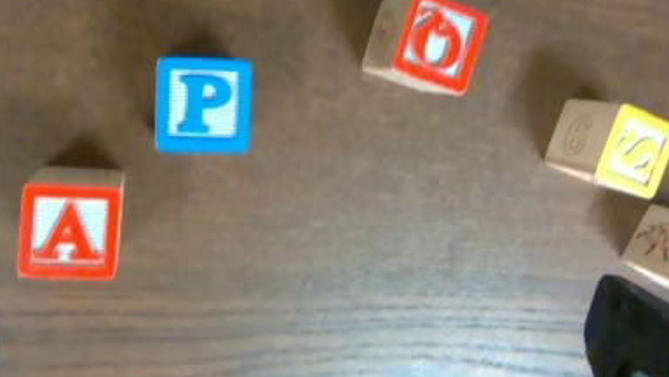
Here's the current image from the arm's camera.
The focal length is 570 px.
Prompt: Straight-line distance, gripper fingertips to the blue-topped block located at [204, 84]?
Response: 10.3cm

